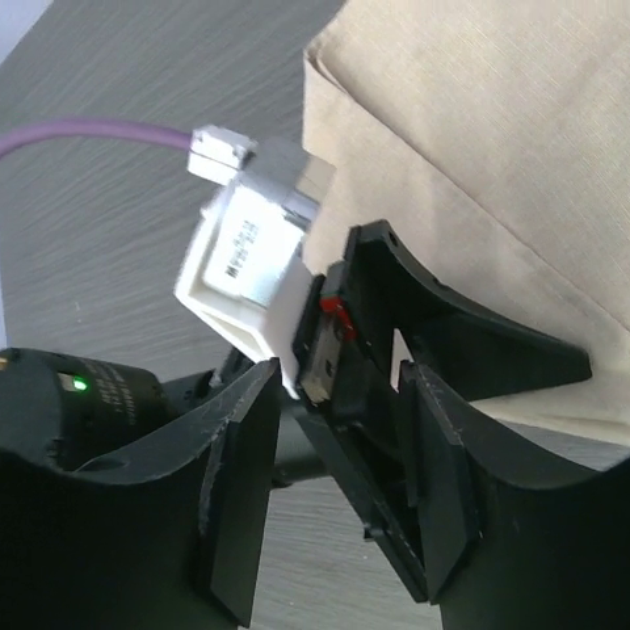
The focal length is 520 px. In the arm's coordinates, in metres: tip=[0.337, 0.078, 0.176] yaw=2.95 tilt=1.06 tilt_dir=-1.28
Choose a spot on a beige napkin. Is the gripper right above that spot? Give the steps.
Beige napkin: pixel (550, 150)
Going straight down, the gripper lands at: (497, 356)
Offset right in the picture ~ 0.013 m
Offset up in the picture ~ 0.102 m
Picture right, in the arm's axes = (cos(yaw), sin(yaw)) = (cos(2.95), sin(2.95)) = (-0.982, 0.190)
Picture up, in the arm's axes = (-sin(yaw), cos(yaw)) = (-0.190, -0.982)
Move = offset right * picture right + offset up * picture up = 0.013 * (-0.982, 0.190) + 0.102 * (-0.190, -0.982) = (-0.032, -0.098) m
Target = tip + move = (0.337, 0.078) + (-0.032, -0.098) = (0.305, -0.020) m
Distance to move = sqrt((-0.032)**2 + (-0.098)**2) = 0.103 m
Lined up (within 0.02 m)? 0.103 >= 0.02, so no
